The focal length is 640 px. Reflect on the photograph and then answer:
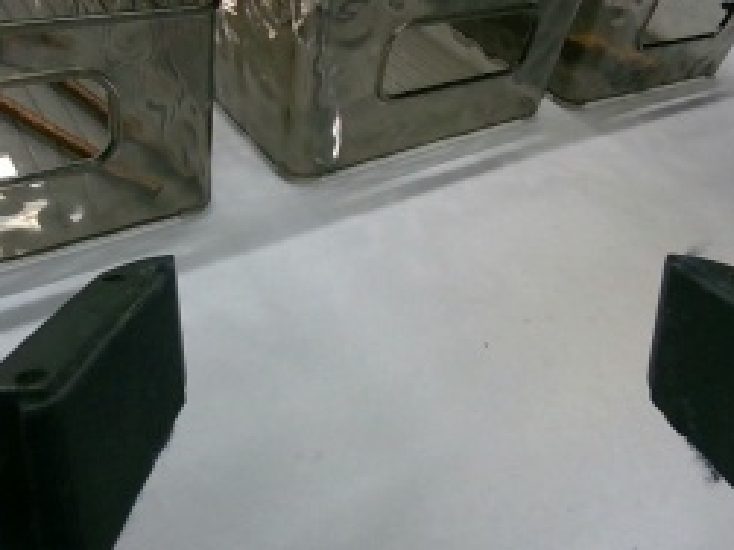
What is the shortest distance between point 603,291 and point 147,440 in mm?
188

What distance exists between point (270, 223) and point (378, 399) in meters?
0.080

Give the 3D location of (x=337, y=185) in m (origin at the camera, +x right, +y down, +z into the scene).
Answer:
(-0.012, -0.035, 0.250)

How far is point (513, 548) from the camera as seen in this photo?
15.7 centimetres

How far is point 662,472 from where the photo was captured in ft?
0.588

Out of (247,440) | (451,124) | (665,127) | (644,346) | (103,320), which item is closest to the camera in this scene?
(103,320)

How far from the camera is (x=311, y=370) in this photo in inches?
7.25

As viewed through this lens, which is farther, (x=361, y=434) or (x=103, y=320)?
(x=361, y=434)

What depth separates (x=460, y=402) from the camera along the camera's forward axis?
0.607 ft

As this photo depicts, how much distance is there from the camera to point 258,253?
0.216 metres

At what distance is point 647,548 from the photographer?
0.532ft

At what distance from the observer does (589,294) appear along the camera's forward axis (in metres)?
0.228

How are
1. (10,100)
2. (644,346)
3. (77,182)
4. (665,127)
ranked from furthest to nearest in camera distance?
(665,127)
(10,100)
(644,346)
(77,182)

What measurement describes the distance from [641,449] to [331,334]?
9.6cm

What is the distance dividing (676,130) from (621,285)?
0.149 metres

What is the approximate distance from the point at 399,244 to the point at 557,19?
0.130 meters

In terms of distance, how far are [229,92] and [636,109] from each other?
0.224 meters

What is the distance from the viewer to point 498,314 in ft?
0.699

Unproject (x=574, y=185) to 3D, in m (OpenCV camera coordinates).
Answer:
(0.092, -0.040, 0.279)

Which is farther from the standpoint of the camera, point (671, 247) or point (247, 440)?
point (671, 247)

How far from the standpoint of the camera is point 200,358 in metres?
0.181

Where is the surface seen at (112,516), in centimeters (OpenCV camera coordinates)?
(-2.9, 2.7, 7.3)
